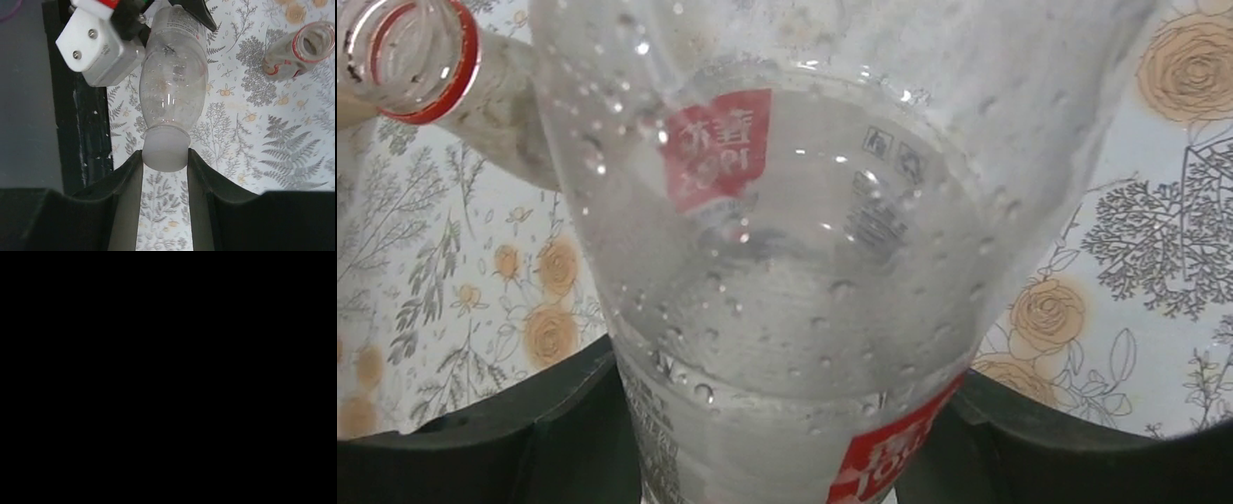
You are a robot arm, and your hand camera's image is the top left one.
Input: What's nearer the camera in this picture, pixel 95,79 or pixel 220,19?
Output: pixel 95,79
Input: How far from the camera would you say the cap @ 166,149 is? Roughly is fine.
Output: roughly 135 mm
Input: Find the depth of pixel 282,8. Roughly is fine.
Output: roughly 339 mm
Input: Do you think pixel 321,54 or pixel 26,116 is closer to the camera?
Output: pixel 321,54
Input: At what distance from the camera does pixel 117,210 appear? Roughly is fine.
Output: roughly 69 mm
